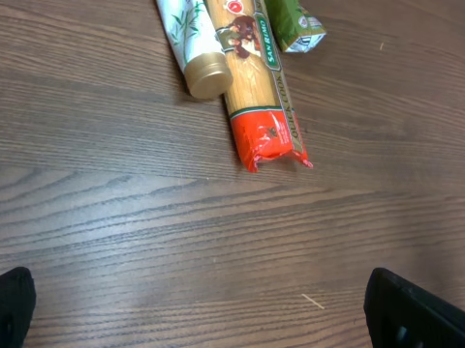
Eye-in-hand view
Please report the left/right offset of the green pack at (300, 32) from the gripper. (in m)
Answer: right 0.130 meters
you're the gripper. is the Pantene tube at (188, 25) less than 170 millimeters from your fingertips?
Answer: no
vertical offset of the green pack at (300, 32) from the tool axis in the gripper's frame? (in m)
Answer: up 0.061 meters
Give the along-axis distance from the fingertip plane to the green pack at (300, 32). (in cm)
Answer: 35.6 centimeters
